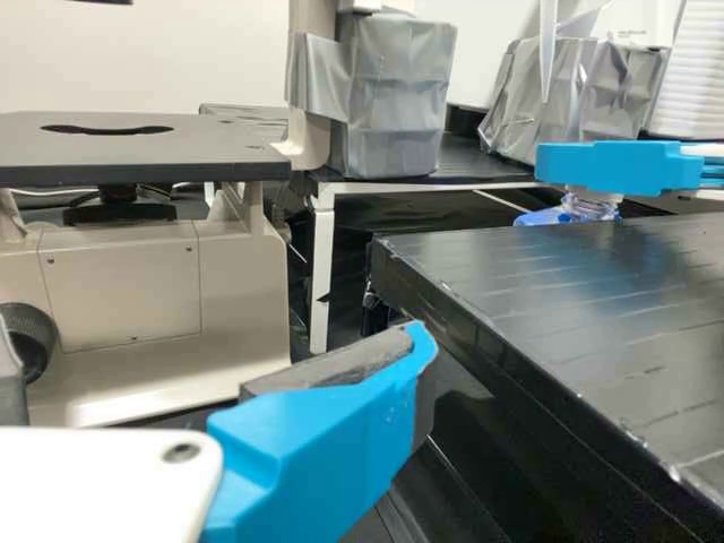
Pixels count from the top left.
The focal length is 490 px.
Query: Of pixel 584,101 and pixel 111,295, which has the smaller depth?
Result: pixel 111,295
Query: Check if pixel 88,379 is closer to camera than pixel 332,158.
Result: yes
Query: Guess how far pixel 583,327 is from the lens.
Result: 18.5 centimetres
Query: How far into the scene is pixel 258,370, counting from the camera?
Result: 37.5 centimetres
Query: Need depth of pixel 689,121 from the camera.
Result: 44.5 centimetres
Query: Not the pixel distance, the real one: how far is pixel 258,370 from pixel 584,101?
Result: 34.4 centimetres
